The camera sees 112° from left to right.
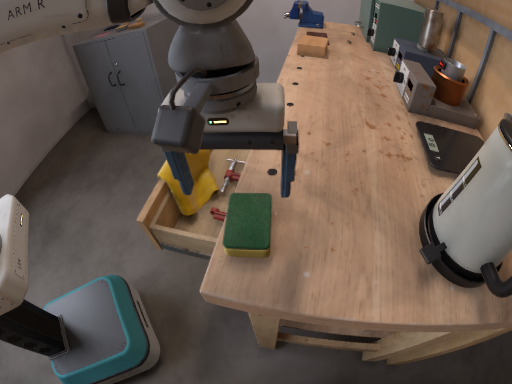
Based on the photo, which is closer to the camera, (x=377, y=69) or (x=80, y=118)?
(x=377, y=69)

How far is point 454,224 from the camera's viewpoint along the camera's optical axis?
0.954ft

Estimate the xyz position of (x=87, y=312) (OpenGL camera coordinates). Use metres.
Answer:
(-0.705, -0.504, -0.859)

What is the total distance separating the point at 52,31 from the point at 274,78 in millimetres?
1947

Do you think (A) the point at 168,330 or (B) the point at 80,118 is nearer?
(A) the point at 168,330

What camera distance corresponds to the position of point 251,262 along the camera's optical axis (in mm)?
360

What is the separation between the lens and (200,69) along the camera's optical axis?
0.16m

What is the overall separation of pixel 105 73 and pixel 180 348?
189.5 cm

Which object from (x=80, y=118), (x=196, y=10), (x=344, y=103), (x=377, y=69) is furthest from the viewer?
(x=80, y=118)

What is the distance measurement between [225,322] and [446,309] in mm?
1011

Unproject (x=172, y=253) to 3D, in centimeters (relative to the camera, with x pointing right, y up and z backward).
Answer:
(-45.1, -33.2, -134.3)

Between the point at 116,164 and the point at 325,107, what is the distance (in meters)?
1.76

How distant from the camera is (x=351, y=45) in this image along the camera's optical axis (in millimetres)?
942

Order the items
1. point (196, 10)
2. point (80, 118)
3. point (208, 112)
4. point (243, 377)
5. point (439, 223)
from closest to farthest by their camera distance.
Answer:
point (196, 10), point (208, 112), point (439, 223), point (243, 377), point (80, 118)

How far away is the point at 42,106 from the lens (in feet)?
6.10

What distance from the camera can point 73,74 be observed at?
2.14 metres

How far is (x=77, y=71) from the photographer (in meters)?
2.15

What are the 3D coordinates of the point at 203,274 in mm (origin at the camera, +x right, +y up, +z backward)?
(-265, -416, -1261)

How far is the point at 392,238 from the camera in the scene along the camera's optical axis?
369 mm

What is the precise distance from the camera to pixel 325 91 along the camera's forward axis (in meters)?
0.66

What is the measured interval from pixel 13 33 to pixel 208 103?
177 millimetres

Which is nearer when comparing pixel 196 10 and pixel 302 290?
pixel 196 10

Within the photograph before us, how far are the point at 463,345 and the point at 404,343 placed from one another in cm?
19.2
